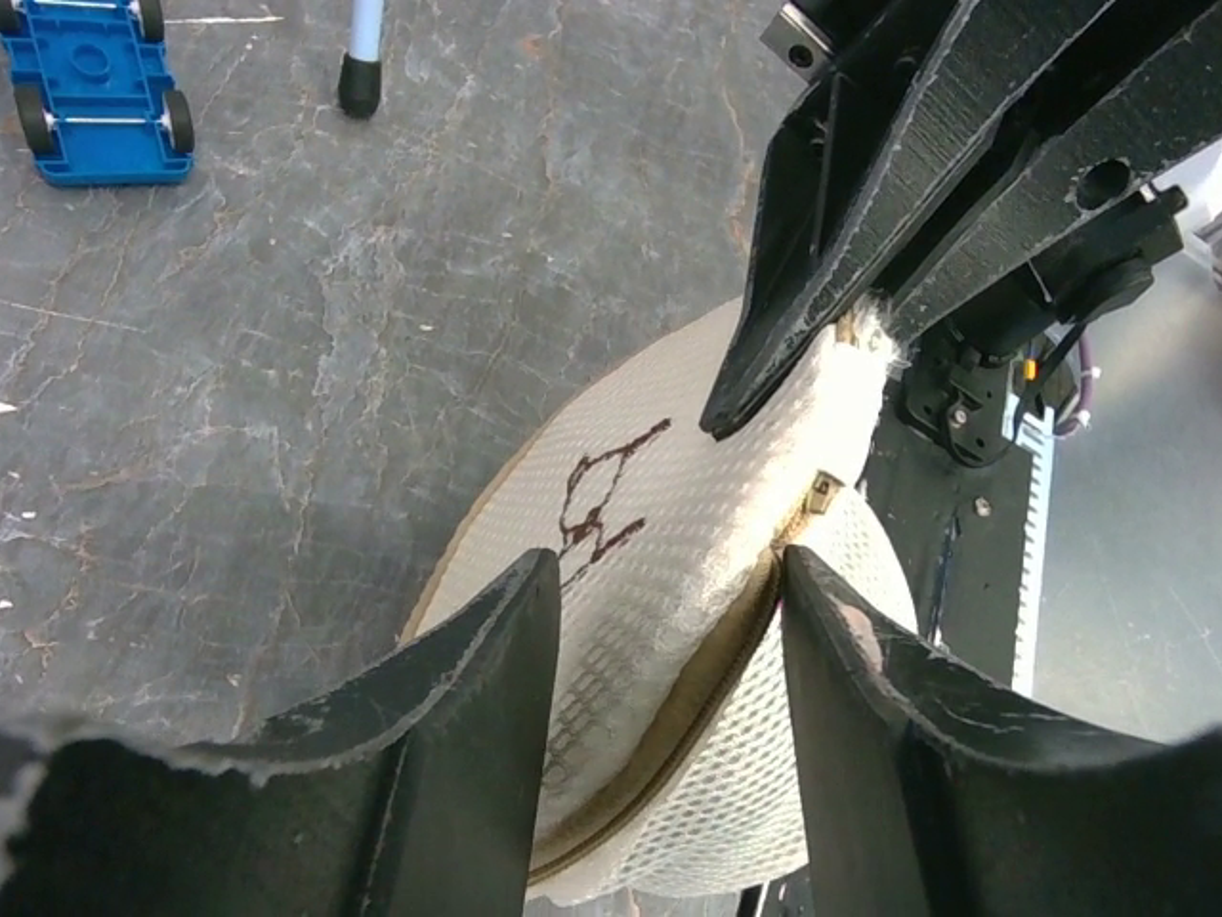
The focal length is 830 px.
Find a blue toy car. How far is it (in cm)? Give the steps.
Position in the image: (105, 115)
Opposite edges: (18, 109), (167, 68)
Span in pixels = √((167 − 18)² + (109 − 68)²) = 155 px
Actual span ≈ 5.8 cm
Distance from the camera = focal length × actual span / span in pixels = 830 × 5.8 / 155 = 31.1 cm
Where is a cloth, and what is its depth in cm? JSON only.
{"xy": [667, 511], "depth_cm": 16.1}
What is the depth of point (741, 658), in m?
0.139
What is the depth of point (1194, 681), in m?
0.499
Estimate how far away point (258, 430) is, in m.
0.326
